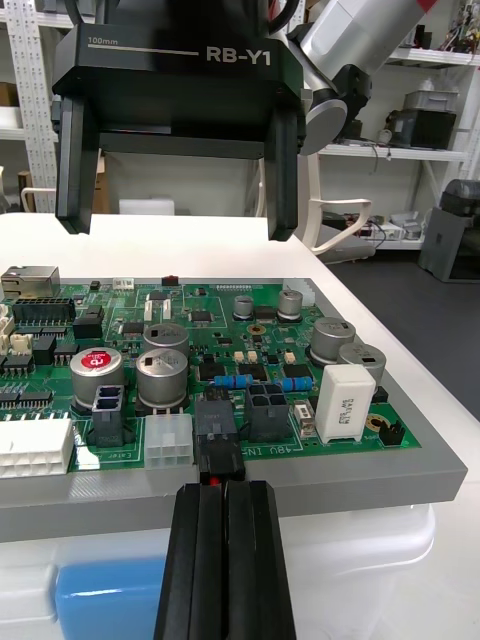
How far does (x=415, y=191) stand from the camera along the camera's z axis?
324.1 centimetres

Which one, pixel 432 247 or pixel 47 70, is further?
pixel 432 247

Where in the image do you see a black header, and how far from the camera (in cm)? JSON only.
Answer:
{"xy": [215, 414], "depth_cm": 12.2}

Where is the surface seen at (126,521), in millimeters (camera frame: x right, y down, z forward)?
(-32, 59, 113)

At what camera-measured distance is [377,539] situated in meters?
0.154

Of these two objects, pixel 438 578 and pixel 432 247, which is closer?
pixel 438 578

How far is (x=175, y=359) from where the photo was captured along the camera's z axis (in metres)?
0.141

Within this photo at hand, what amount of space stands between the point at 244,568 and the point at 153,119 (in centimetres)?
19.4

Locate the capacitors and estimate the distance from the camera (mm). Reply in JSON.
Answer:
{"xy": [159, 373], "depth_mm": 133}

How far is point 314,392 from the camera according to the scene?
0.155 m

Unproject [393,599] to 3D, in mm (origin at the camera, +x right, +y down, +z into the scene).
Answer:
(94, 168, 232)

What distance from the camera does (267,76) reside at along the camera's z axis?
0.558 ft

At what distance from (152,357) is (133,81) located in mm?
120

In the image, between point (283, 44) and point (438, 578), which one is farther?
point (438, 578)

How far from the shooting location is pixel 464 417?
388mm

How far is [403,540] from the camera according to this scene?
155 millimetres

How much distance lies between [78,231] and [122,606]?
15.1 centimetres

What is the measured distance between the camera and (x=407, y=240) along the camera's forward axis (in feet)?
10.754

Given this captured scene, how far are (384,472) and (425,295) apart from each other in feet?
9.644
